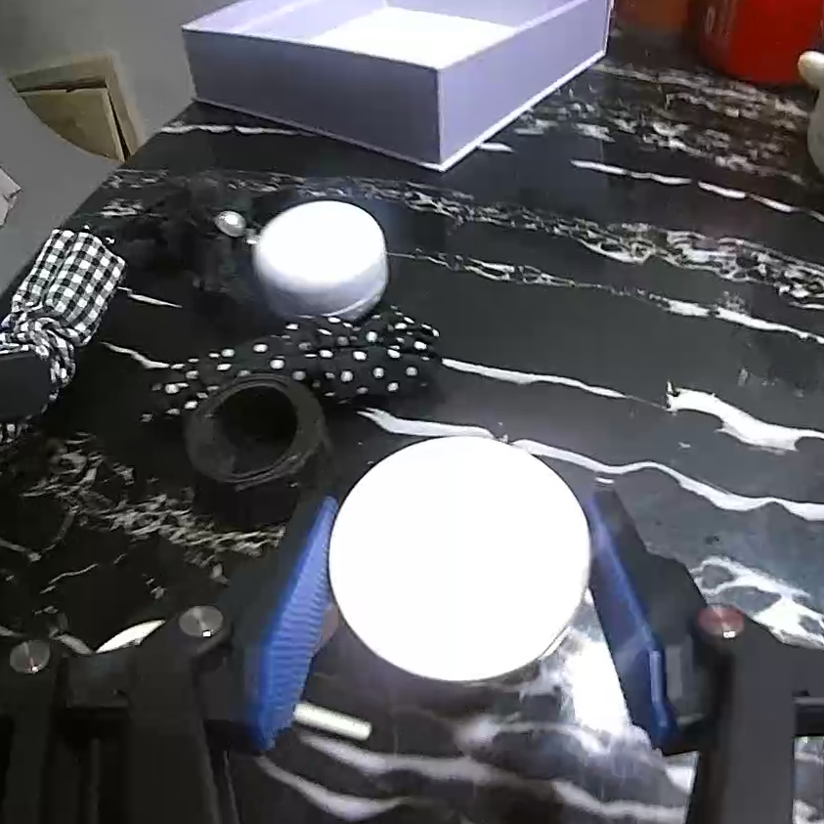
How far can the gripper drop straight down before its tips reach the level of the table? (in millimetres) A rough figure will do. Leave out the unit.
47
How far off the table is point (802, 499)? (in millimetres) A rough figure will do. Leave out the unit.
0
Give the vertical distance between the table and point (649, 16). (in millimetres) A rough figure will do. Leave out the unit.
23
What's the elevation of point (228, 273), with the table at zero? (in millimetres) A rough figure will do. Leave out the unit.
28
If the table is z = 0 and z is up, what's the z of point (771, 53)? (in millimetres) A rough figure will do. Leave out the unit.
31
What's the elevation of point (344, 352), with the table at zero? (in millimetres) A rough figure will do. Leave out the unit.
24
